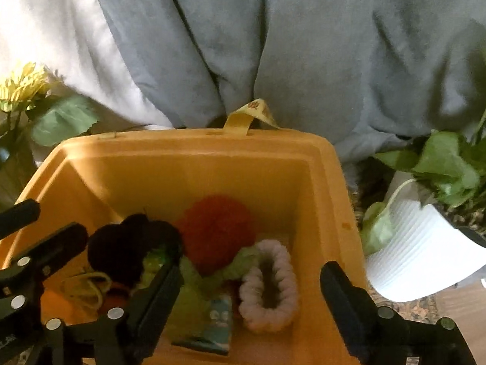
Does dragging the yellow looped toy rightward take it away from the middle of the image?
A: yes B: no
Answer: B
If you read the photo like a line of Hebrew text, does the black plush come before or after the middle?
A: before B: after
Answer: B
In Hebrew reading order, which of the red pom-pom or the black plush would be read last?
A: the red pom-pom B: the black plush
Answer: B
In a selfie-style mirrored version of this photo, is the yellow looped toy on the right side?
A: no B: yes
Answer: B
